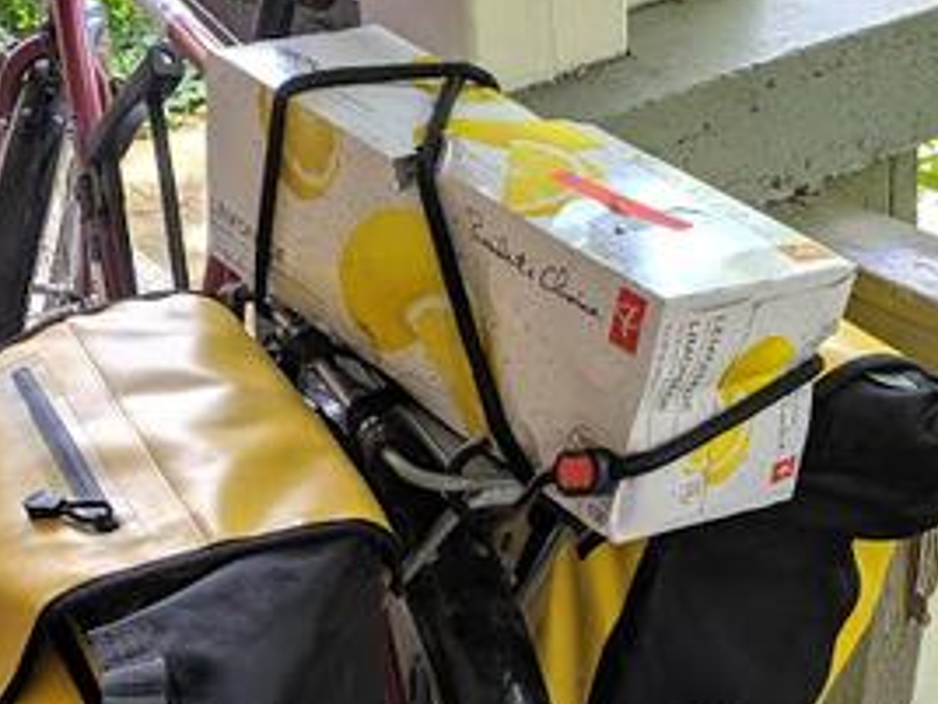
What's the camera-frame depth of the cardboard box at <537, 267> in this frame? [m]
Depth: 1.266 m.

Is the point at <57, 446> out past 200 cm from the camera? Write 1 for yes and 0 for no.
0

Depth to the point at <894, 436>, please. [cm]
Depth: 131.6 cm.

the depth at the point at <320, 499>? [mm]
It's roughly 1314 mm from the lens.

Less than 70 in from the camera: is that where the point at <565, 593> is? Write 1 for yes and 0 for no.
1

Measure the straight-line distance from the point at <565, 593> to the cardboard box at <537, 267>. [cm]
That's roughly 21.8 cm.

